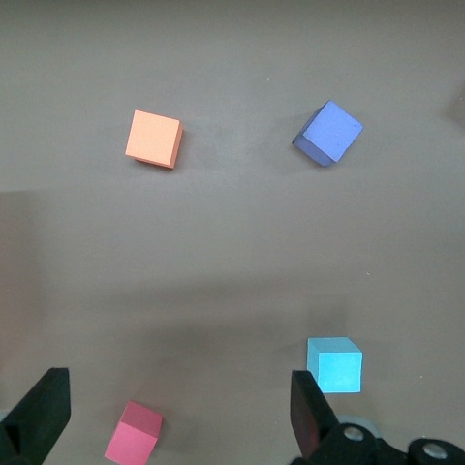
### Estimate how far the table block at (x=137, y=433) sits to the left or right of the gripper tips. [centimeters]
left 8.7

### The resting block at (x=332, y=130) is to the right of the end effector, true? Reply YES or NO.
YES.

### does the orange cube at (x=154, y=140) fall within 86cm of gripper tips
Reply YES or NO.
YES.

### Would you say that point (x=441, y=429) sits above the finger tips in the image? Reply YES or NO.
NO.

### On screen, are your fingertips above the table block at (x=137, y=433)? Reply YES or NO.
YES.

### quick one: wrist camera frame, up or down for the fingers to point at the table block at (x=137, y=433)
down

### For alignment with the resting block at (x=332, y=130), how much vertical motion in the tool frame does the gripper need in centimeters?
up 17.2

